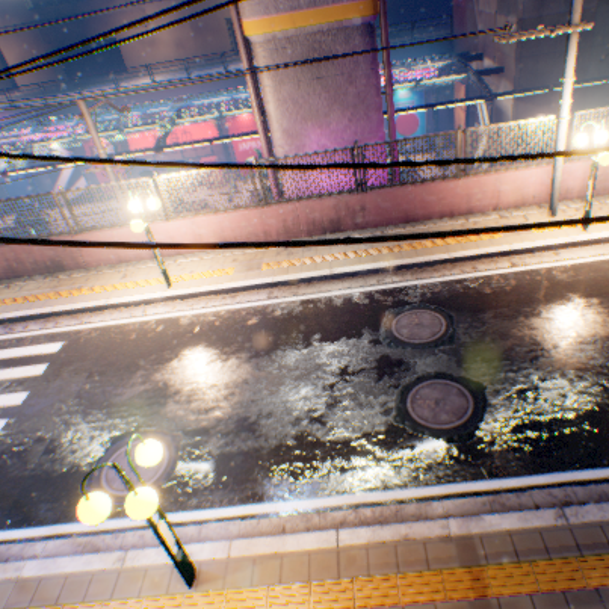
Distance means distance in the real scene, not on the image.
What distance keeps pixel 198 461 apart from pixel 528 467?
4881mm

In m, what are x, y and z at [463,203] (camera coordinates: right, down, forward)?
(4.11, -2.62, 12.16)

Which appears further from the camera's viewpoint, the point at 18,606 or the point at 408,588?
the point at 18,606

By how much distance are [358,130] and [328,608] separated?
11.0 meters

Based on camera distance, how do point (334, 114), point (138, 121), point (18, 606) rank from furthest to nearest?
point (138, 121)
point (334, 114)
point (18, 606)

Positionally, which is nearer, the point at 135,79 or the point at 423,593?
the point at 423,593

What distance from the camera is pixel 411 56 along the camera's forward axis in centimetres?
3082

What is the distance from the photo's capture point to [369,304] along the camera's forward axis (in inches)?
406

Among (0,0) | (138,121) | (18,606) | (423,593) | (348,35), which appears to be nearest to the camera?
(423,593)

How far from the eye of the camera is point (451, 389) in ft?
26.0

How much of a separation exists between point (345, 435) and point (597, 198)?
30.7ft

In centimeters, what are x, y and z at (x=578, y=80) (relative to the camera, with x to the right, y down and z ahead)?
(1207, -986, 2039)

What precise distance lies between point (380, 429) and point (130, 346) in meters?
5.91

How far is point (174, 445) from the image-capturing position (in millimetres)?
8115

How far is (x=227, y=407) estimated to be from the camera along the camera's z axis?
28.2 feet

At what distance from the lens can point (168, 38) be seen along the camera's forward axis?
49.4 meters

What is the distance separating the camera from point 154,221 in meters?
12.8

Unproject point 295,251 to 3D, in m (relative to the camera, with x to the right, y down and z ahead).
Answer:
(-0.20, -1.37, 12.44)

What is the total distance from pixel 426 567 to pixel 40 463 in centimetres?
644

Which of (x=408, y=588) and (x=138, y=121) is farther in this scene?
(x=138, y=121)

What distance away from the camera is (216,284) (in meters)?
11.8

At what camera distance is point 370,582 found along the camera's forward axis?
553 centimetres

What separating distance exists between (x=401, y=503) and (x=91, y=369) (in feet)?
22.8
